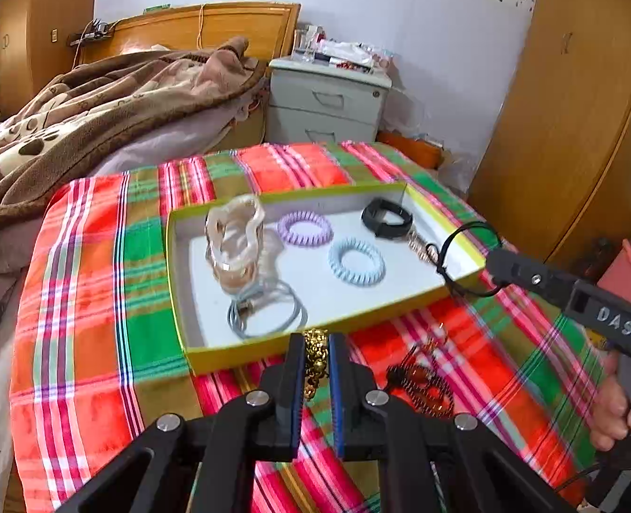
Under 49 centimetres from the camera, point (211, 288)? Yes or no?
yes

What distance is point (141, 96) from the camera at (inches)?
28.7 inches

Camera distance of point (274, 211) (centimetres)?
29.0 centimetres

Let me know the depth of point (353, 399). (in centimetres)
7.7 centimetres

